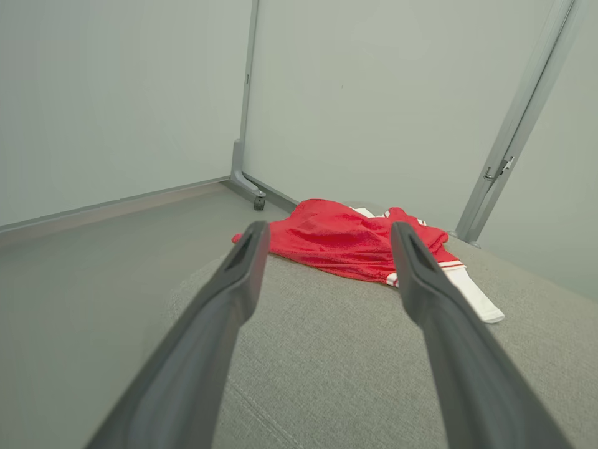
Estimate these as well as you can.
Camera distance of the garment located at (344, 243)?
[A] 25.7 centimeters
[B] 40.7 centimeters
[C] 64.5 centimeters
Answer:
[B] 40.7 centimeters
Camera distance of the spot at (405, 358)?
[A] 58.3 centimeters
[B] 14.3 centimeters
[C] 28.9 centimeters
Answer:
[C] 28.9 centimeters
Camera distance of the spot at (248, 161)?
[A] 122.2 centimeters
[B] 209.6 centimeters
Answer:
[A] 122.2 centimeters
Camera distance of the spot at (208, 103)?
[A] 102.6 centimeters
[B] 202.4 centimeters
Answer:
[A] 102.6 centimeters
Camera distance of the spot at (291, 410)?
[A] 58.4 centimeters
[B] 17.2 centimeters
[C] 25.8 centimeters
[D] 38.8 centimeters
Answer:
[C] 25.8 centimeters
